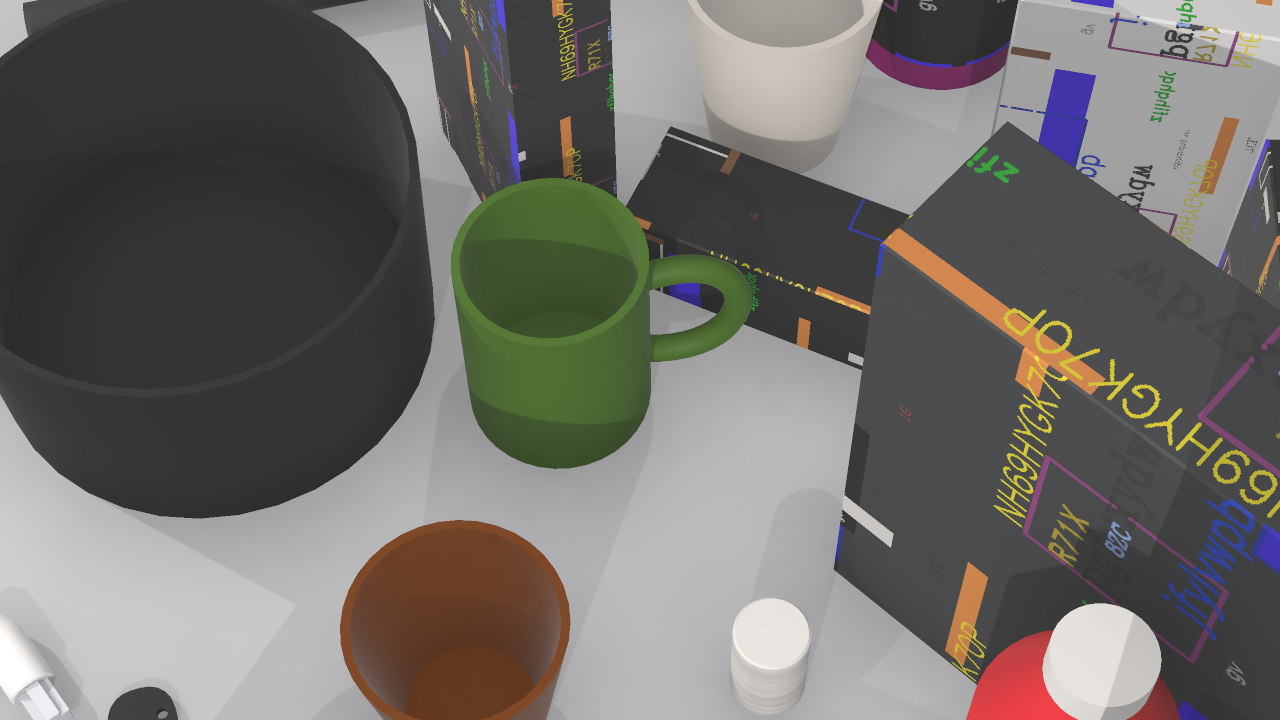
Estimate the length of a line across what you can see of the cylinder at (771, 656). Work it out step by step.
Real size ~ 2.5 cm
Edges: (731, 654), (808, 658)
Apparent size = sqrt((808 - 731)**2 + (658 - 654)**2) = 77 px
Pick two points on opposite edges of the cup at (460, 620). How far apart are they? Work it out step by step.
Real size ~ 7.2 cm
Edges: (341, 620), (569, 620)
Apparent size = 569 - 341 = 228 px
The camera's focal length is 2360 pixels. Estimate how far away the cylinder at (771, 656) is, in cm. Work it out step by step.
Distance = focal length * real size / apparent size = 2360 * 2.5 / 77 = 76.6 cm
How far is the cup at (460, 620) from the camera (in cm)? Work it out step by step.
Distance = focal length * real size / apparent size = 2360 * 7.2 / 228 = 74.5 cm
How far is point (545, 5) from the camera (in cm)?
75.4
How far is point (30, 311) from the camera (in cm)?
89.0
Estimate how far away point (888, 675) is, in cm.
81.7
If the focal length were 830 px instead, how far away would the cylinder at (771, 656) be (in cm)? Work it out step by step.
Distance = focal length * real size / apparent size = 830 * 2.5 / 77 = 26.9 cm
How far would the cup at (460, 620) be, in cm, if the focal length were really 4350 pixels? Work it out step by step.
Distance = focal length * real size / apparent size = 4350 * 7.2 / 228 = 137.4 cm
